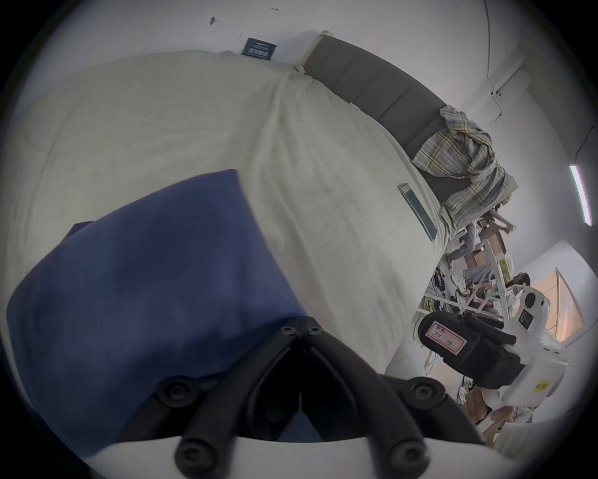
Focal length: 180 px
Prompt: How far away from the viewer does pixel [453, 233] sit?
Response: 0.461 metres

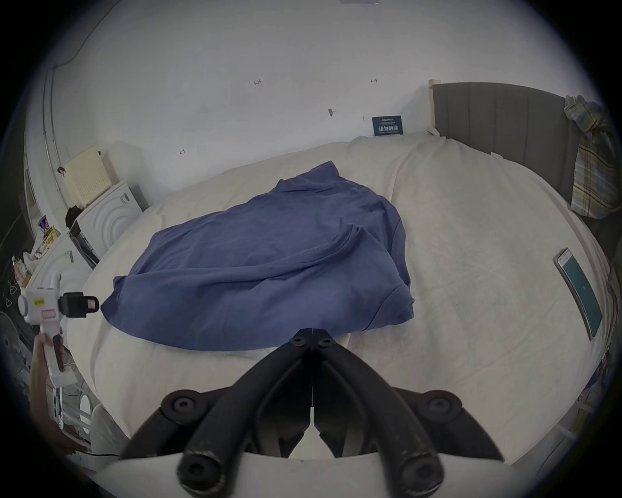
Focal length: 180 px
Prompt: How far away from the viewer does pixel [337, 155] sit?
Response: 0.621 metres

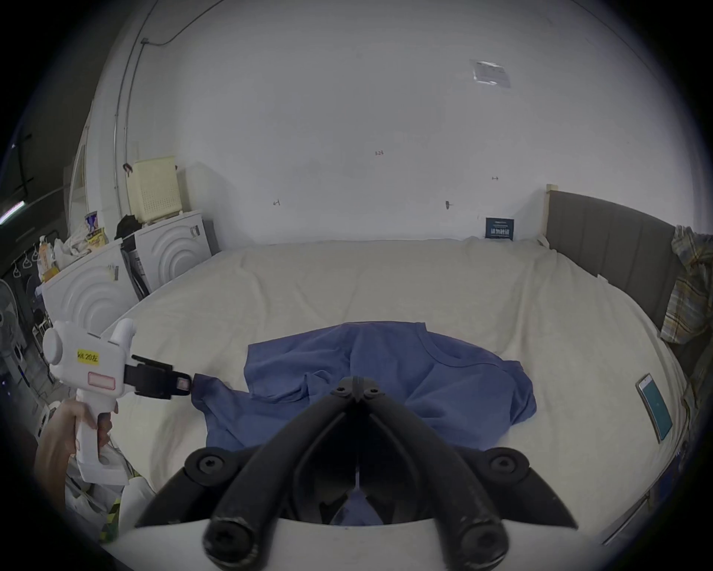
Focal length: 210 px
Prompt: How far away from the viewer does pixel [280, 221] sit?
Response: 1.234 metres

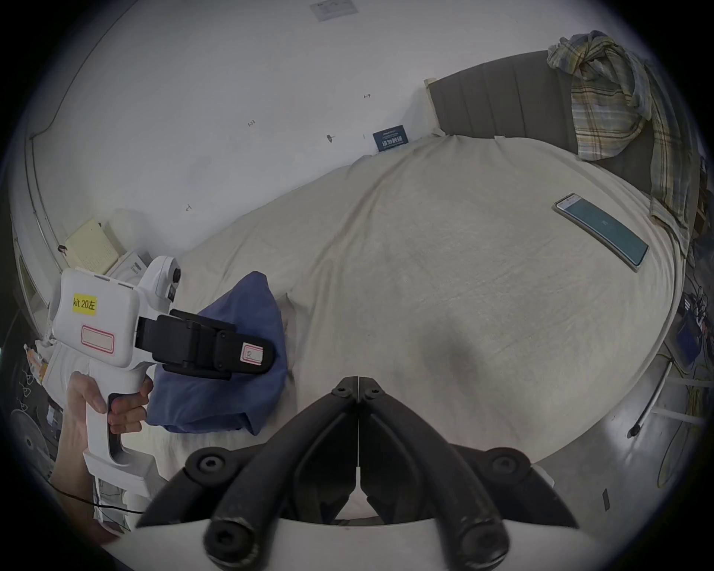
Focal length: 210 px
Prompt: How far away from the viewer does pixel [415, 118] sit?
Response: 0.894 metres

